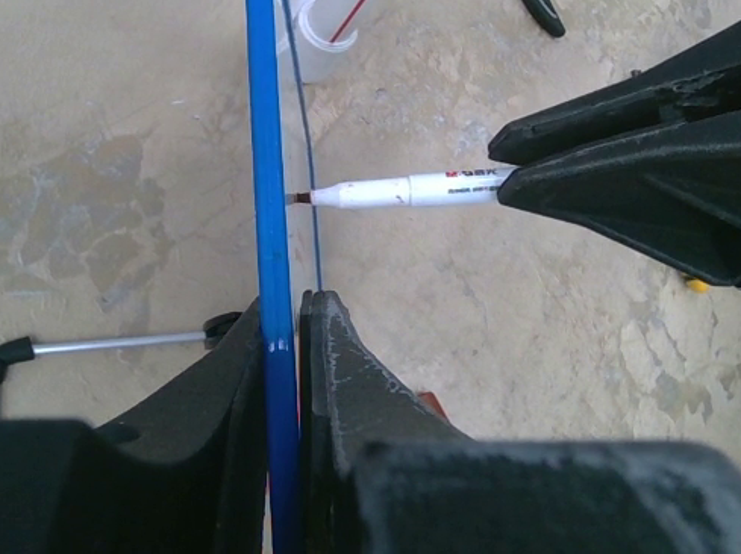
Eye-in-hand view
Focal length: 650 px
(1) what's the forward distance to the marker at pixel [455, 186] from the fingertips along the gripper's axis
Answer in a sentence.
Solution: Depth-wise, along the approach, the marker at pixel [455, 186] lies in front of the fingers by 0.044 m.
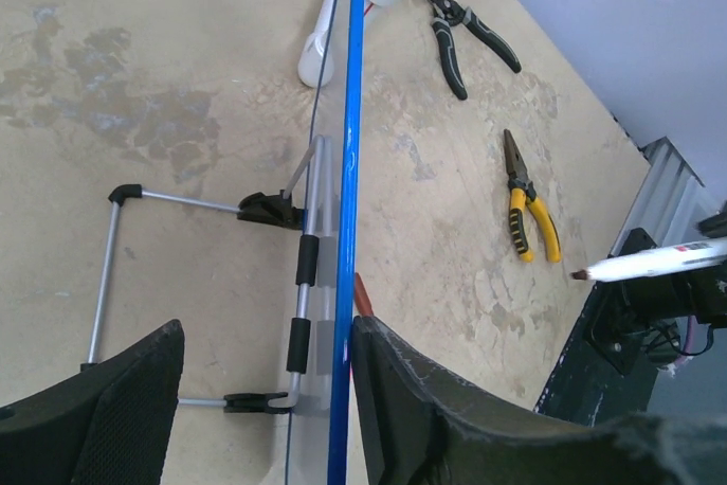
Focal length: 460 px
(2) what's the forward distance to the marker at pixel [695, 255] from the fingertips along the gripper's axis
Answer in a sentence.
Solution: Depth-wise, along the approach, the marker at pixel [695, 255] lies in front of the fingers by 0.024 m.
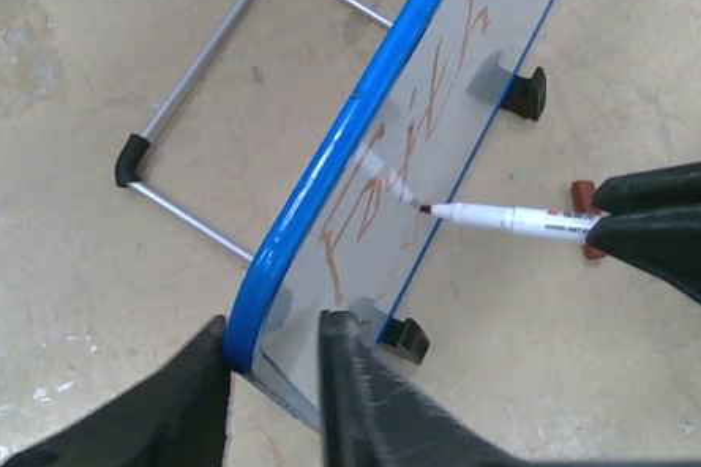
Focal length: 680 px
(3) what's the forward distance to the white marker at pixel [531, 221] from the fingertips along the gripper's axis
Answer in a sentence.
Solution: Depth-wise, along the approach, the white marker at pixel [531, 221] lies in front of the fingers by 0.065 m.
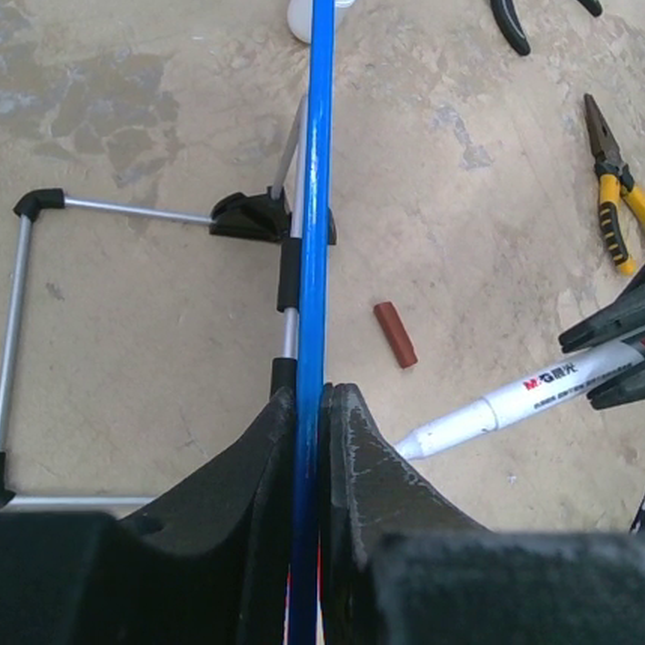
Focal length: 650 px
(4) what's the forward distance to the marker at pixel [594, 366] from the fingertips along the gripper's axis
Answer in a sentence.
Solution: Depth-wise, along the approach, the marker at pixel [594, 366] lies in front of the fingers by 0.013 m.
